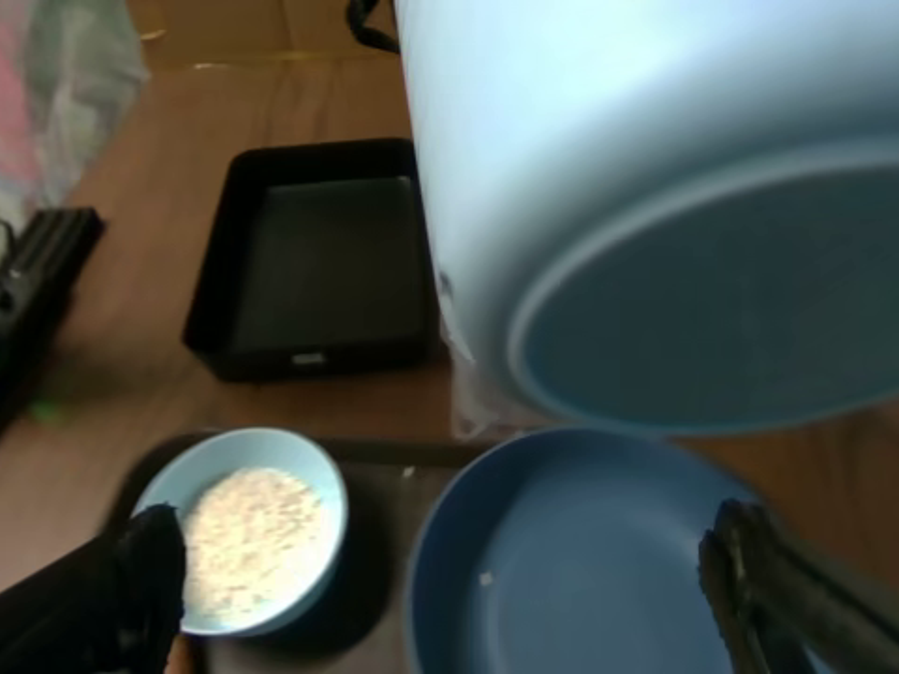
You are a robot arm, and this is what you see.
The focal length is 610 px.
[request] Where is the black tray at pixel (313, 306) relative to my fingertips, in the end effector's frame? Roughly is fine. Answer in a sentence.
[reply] Move 11 cm to the left, 12 cm down and 41 cm forward.
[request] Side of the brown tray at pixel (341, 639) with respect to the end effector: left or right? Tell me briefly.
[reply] Looks like left.
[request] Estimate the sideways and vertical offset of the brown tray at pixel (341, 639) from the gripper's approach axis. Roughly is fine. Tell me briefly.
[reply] Move 5 cm to the left and 23 cm down.
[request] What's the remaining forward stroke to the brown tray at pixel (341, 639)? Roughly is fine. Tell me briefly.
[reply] Roughly 17 cm.
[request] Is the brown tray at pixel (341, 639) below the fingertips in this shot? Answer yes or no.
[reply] Yes.
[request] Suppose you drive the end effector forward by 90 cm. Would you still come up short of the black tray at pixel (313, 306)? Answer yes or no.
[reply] no
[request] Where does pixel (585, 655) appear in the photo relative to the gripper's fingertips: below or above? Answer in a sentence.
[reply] In the photo, pixel (585, 655) is below the gripper's fingertips.
